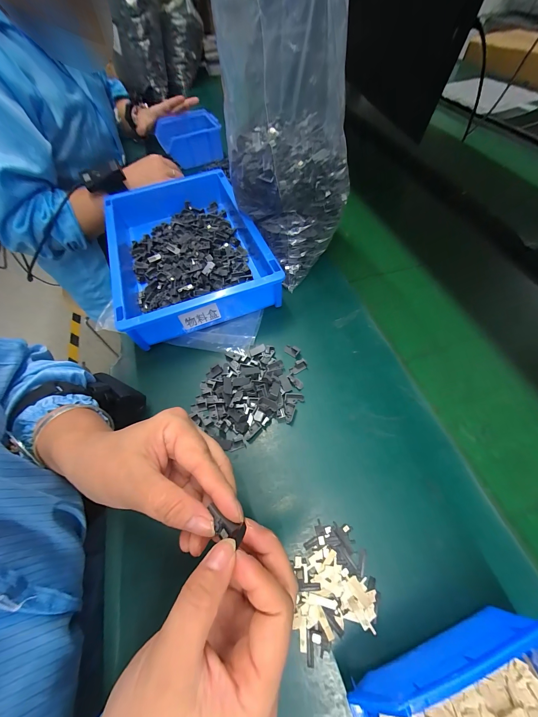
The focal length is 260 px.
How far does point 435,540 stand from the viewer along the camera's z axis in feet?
0.780

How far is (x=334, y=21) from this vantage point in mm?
246

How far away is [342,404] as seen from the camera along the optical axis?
1.007 feet

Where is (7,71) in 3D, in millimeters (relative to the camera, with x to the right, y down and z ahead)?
(-392, -430, 395)

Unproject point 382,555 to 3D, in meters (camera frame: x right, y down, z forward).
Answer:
(0.102, 0.178, 0.239)

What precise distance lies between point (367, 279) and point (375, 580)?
368 millimetres

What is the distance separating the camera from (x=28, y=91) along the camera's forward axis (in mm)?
413

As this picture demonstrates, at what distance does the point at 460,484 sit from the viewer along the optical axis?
0.256 metres

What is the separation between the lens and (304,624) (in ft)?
0.698

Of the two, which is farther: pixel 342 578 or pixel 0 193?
pixel 0 193

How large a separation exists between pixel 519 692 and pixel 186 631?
0.811 ft

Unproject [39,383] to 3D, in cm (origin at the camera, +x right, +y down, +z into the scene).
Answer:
(-22.0, 2.4, 25.2)

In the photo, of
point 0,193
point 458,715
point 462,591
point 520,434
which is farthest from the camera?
point 0,193

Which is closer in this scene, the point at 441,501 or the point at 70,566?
the point at 70,566

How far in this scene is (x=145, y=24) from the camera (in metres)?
0.810

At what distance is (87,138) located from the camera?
533mm

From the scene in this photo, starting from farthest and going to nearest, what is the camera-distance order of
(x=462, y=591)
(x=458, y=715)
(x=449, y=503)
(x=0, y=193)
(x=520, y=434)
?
(x=0, y=193) → (x=520, y=434) → (x=449, y=503) → (x=462, y=591) → (x=458, y=715)

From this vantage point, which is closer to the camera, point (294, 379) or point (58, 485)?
point (58, 485)

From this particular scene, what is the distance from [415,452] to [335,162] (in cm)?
34.9

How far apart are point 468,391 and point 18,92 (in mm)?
777

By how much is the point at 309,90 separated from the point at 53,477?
16.66 inches

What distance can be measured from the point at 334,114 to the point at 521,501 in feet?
1.457

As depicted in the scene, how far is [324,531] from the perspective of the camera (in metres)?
0.245
